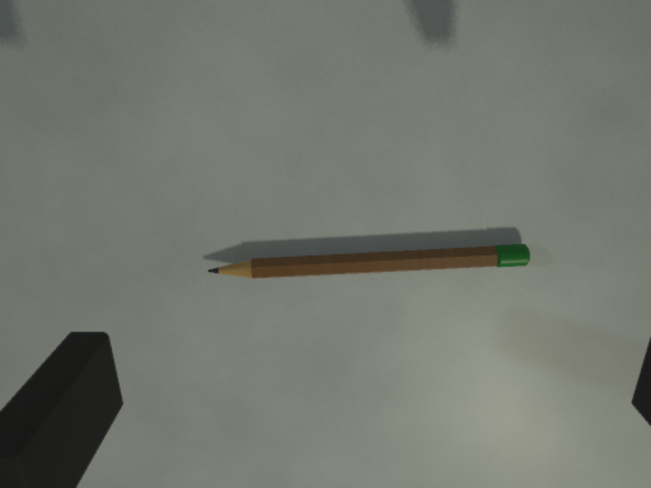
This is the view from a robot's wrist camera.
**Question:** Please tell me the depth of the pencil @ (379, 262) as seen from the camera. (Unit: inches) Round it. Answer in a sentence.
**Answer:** Seen from the camera, the pencil @ (379, 262) lies at a depth of 7in.

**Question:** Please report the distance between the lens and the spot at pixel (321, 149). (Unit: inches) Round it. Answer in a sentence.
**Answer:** Relative to the camera, the spot at pixel (321, 149) sits at a depth of 6in.

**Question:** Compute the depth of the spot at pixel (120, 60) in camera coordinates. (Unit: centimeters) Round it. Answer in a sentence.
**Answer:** Looking through the camera, the spot at pixel (120, 60) is about 15cm away.

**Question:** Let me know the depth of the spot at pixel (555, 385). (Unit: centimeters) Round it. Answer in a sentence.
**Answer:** The range from the camera to the spot at pixel (555, 385) is 19cm.

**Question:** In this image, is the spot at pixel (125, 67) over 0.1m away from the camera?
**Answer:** yes

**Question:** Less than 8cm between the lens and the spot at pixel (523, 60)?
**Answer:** no

